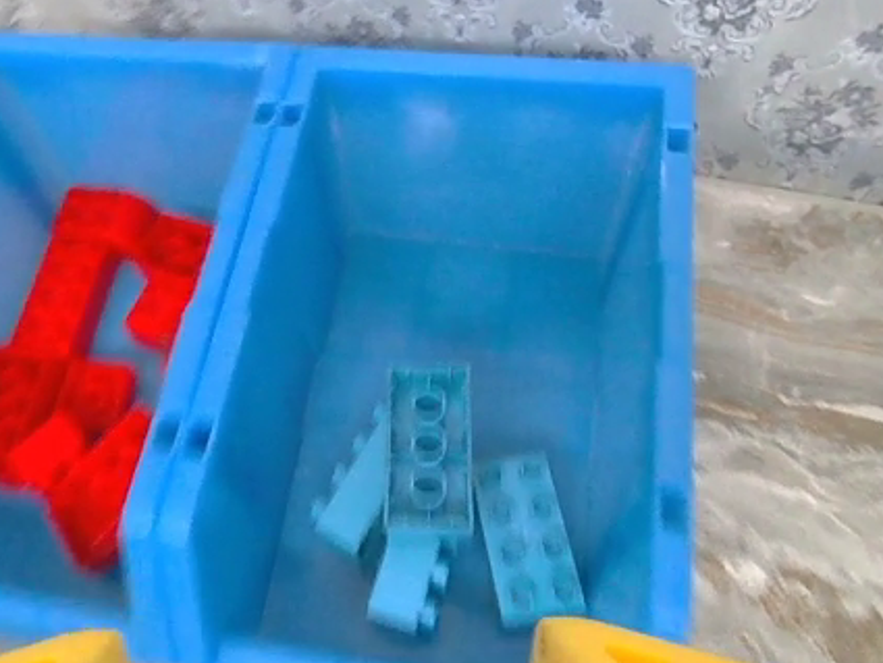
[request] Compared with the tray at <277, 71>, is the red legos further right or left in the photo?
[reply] left
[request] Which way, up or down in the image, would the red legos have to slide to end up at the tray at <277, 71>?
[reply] up
